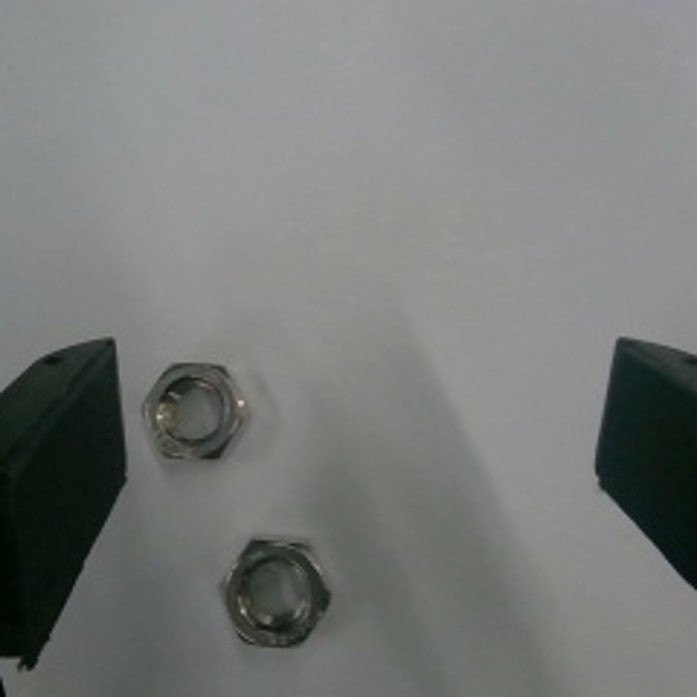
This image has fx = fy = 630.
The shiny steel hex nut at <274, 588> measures 0.9 in across.
